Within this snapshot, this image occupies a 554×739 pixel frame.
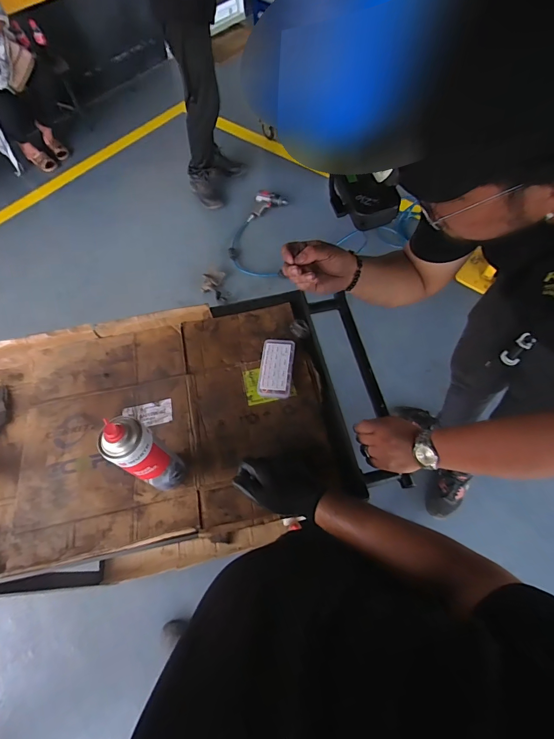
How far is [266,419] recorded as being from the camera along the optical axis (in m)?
0.720

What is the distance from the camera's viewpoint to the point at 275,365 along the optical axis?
2.440ft

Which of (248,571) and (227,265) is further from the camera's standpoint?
(227,265)

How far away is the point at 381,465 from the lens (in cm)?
64.3

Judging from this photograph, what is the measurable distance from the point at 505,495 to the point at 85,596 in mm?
1627

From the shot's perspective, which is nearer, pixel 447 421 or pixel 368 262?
pixel 368 262

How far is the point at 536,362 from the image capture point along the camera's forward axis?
32.21 inches

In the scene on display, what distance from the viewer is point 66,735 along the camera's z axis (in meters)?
1.152

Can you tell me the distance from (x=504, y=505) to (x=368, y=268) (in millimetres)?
1261

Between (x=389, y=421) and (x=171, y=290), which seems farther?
(x=171, y=290)

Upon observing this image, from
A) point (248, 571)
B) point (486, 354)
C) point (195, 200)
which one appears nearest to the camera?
point (248, 571)

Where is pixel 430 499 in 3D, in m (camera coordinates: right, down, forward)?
(0.612, 0.519, 1.449)

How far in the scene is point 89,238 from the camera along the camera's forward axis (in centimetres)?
239.2

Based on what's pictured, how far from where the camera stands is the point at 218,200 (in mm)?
2309

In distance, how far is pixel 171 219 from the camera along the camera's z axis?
2362mm

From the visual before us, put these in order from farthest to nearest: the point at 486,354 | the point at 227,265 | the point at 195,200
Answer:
the point at 195,200, the point at 227,265, the point at 486,354

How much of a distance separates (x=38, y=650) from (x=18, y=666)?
0.287ft

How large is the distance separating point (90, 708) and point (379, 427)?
1.371m

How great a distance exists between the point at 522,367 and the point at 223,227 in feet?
6.222

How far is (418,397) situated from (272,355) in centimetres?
119.9

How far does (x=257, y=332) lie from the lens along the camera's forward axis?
815 millimetres

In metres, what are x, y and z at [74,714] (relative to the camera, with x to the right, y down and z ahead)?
(-0.652, 1.109, 1.172)

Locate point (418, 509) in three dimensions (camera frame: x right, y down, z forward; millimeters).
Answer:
(577, 570, 1480)
